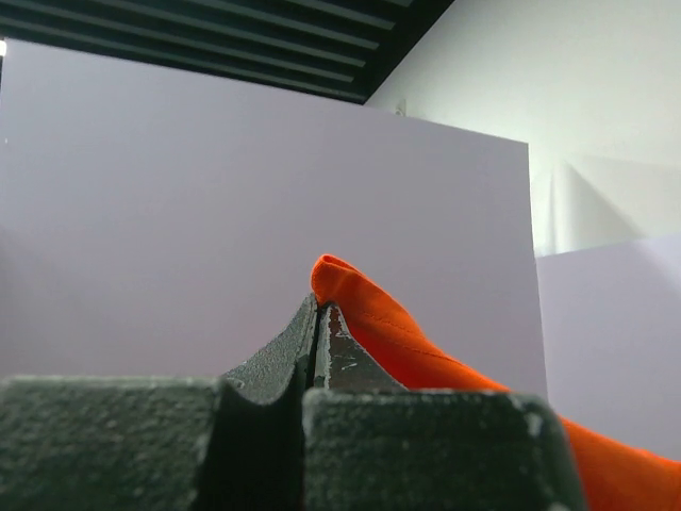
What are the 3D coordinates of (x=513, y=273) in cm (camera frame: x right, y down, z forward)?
(44.9, 3.8, 106.8)

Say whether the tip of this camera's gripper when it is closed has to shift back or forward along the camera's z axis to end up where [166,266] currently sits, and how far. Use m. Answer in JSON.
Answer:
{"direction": "forward", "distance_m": 0.614}

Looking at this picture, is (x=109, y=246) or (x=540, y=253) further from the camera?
(x=540, y=253)

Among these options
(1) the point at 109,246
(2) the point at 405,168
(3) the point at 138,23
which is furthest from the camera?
(3) the point at 138,23

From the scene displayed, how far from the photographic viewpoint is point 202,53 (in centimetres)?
206.9

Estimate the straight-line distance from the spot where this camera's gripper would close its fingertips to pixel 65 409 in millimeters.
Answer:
118

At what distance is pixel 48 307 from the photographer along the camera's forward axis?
2.256 ft

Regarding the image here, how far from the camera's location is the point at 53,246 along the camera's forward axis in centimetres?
70.2

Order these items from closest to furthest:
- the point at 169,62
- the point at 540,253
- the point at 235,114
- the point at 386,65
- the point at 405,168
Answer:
the point at 235,114
the point at 405,168
the point at 540,253
the point at 169,62
the point at 386,65

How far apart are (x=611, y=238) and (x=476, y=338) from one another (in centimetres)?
41.8

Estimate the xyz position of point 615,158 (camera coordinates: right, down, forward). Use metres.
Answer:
(0.688, -0.249, 1.024)

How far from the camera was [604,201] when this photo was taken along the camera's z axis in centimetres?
104.1

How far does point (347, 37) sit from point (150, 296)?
173.5 centimetres

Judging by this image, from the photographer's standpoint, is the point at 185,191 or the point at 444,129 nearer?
the point at 185,191

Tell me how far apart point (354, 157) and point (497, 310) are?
0.515 m

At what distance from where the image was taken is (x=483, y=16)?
1.564 metres

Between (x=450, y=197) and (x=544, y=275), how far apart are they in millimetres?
346

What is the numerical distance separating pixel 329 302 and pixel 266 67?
93.04 inches

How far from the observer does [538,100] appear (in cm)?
127.6

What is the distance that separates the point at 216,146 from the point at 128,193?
189 mm

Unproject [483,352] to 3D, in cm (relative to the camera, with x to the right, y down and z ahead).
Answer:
(34.9, 22.8, 100.1)

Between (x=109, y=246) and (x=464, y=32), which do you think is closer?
(x=109, y=246)

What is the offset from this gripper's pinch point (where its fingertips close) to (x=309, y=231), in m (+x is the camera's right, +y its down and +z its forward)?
(-0.057, -0.073, 0.728)

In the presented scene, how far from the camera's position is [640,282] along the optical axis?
88.2 cm

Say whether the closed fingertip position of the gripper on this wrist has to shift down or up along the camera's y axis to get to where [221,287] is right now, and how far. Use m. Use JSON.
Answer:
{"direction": "down", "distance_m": 0.039}

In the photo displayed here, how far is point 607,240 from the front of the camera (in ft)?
3.365

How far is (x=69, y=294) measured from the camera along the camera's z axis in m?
0.701
